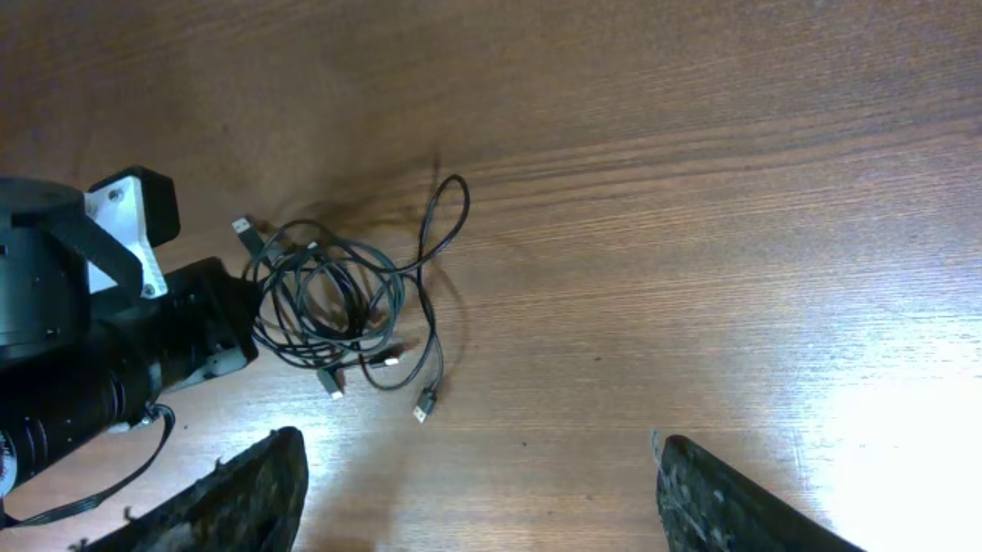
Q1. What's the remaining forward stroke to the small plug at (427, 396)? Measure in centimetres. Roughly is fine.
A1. 26 cm.

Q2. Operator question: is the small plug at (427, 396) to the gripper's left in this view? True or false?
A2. True.

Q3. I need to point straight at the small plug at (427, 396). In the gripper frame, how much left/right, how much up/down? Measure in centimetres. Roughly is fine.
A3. Left by 5 cm and down by 19 cm.

